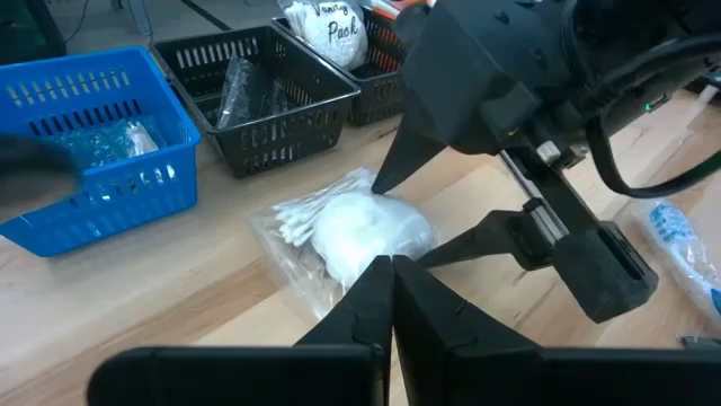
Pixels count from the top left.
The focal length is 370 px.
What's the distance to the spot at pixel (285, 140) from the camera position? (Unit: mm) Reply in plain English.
The depth of the spot at pixel (285, 140) is 265 mm.

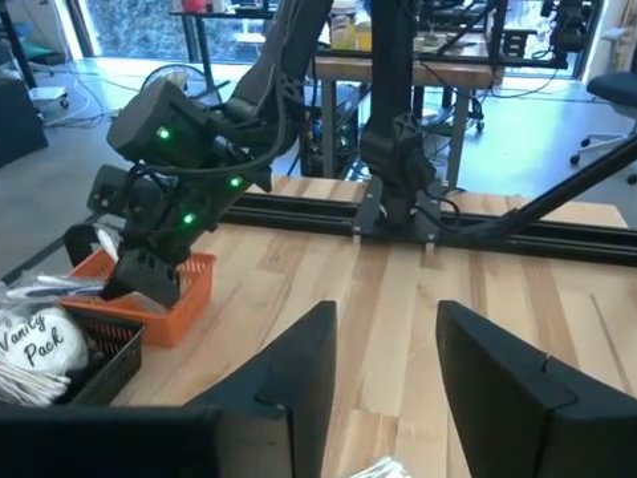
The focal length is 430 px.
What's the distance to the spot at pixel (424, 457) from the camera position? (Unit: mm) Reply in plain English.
The depth of the spot at pixel (424, 457) is 356 mm.

